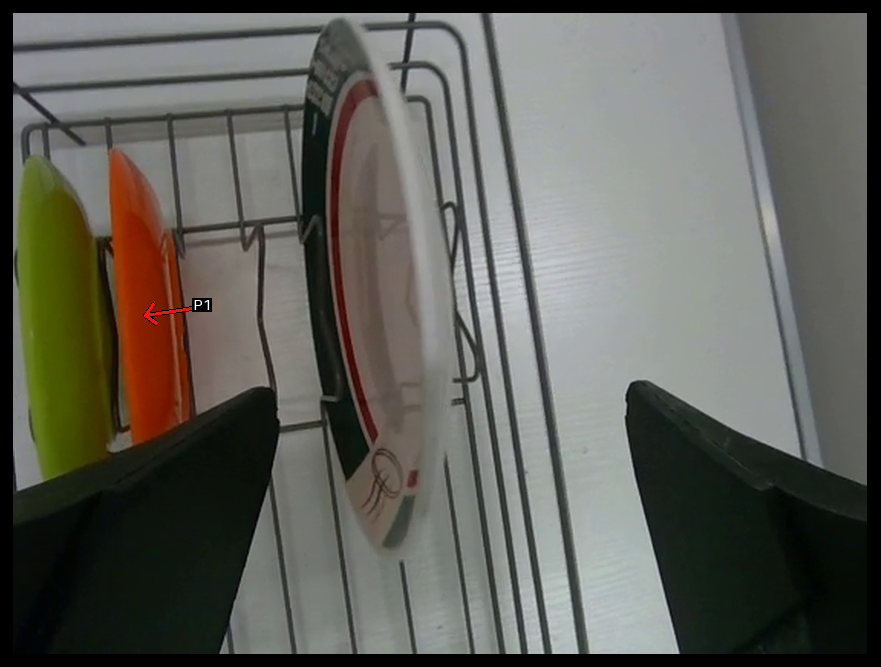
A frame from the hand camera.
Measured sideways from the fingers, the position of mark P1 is 100 millimetres left.
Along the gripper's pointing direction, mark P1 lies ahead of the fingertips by 45 millimetres.
